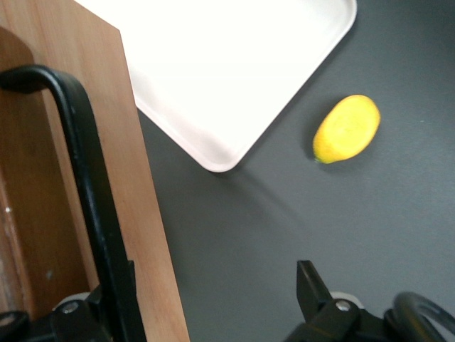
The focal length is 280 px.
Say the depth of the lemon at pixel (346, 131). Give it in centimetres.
The distance between the lens and the lemon at pixel (346, 131) is 29.6 cm.
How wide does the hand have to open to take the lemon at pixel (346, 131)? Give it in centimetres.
Width-wise, the lemon at pixel (346, 131) comes in at 5.3 cm.
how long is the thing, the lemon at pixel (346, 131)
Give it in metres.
Measured along its longest side, the lemon at pixel (346, 131) is about 0.085 m.
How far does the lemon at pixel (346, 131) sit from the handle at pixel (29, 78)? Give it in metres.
The handle at pixel (29, 78) and the lemon at pixel (346, 131) sit about 0.278 m from each other.
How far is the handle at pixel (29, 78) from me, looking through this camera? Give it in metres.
The handle at pixel (29, 78) appears at a camera distance of 0.113 m.
